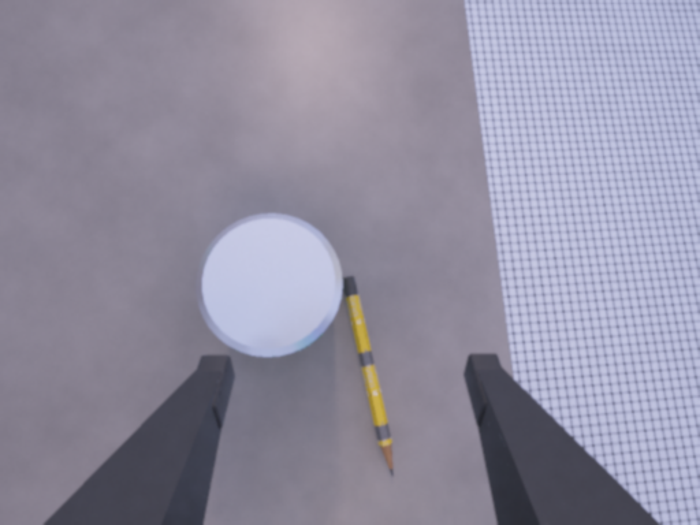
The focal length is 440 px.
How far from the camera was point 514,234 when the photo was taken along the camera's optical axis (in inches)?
41.97

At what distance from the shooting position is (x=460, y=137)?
1.194ft

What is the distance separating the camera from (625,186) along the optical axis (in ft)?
3.660

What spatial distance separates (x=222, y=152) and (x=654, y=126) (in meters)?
1.249

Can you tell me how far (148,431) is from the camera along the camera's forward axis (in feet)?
0.381

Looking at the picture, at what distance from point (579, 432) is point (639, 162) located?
70.3 cm

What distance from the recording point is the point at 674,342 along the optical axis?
104.7 centimetres

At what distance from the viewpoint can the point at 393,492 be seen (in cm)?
30.7

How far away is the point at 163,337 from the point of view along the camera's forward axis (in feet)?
1.032

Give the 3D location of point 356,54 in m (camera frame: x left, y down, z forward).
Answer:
(-0.005, -0.178, 0.371)

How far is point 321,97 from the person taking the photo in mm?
360

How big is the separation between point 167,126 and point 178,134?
1.1 cm

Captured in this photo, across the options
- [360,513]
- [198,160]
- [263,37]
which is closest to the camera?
[360,513]

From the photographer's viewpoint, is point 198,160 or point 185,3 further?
point 185,3

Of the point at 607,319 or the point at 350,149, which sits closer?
the point at 350,149

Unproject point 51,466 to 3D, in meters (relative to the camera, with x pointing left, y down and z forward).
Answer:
(0.201, 0.138, 0.293)

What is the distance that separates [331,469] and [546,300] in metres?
0.880
